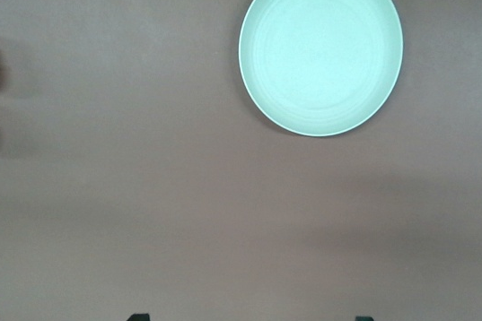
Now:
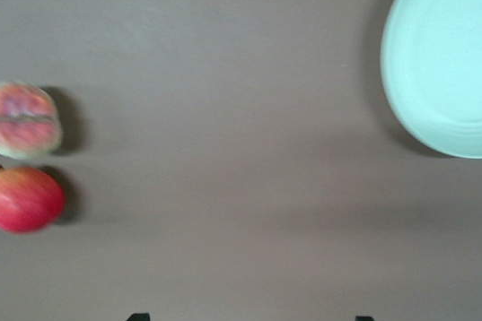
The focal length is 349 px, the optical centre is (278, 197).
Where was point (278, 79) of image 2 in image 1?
[164, 57]
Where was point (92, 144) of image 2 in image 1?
[7, 88]
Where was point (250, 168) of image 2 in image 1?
[139, 125]
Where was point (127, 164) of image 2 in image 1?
[37, 109]
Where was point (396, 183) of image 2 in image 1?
[253, 151]
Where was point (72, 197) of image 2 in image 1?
out of view
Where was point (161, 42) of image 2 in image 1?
[72, 13]
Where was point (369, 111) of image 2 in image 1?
[233, 91]
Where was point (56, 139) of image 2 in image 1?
out of view
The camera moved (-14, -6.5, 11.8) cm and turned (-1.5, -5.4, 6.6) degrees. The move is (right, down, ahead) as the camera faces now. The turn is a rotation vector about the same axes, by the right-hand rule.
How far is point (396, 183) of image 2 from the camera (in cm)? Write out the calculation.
Match in image 1: (253, 151)
Lens distortion: small
With the camera's turn undone = (253, 151) rotated by (1.5, 5.4, -6.6) degrees = (280, 143)
Shift in x = 280 - 396 = -116 px
Pixels from centre = 280 - 278 = 2 px
Depth = (focal length · move right - pixels from centre · move ahead) / shift = (349 · (-14) - 2 · 11.8) / (-116) = (-4886 - 23.6) / (-116) = -4909.6 / (-116) = 42.3 cm
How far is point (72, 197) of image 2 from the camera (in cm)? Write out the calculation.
Match in image 1: out of view, so can't triangulate
Depth by eye ≈ 44.3 cm
